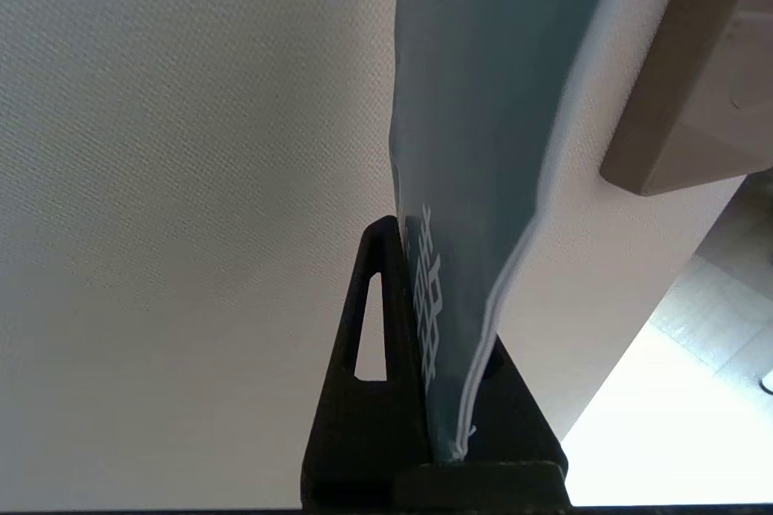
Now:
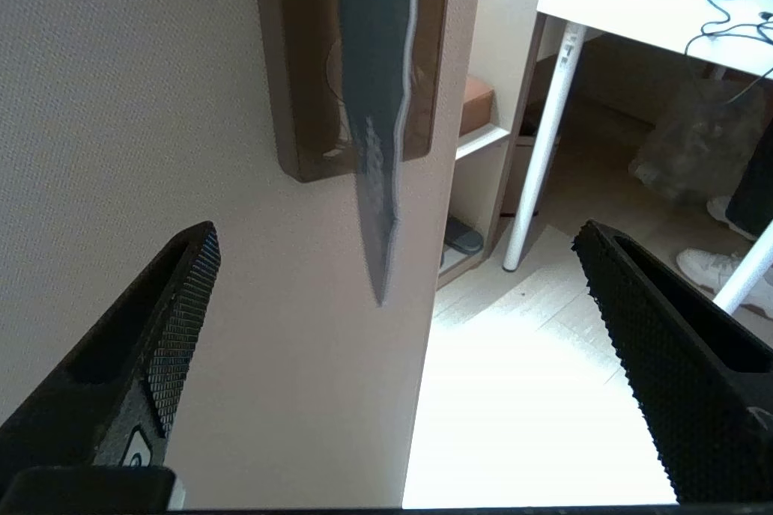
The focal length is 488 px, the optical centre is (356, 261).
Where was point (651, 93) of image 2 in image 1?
hidden
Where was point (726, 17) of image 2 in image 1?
out of view
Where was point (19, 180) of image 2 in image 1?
[368, 187]
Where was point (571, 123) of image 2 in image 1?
hidden
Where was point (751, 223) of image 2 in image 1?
out of view
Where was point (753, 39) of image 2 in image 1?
out of view
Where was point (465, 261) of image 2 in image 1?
hidden
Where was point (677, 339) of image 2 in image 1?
on the gripper
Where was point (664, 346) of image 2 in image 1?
on the gripper
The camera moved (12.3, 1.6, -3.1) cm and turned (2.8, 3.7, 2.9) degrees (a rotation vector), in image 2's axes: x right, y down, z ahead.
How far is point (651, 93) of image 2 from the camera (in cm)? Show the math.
In image 1: hidden, so can't triangulate
Depth ≈ 189.7 cm
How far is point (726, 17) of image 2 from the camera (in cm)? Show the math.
In image 1: out of view, so can't triangulate
Depth ≈ 79.7 cm
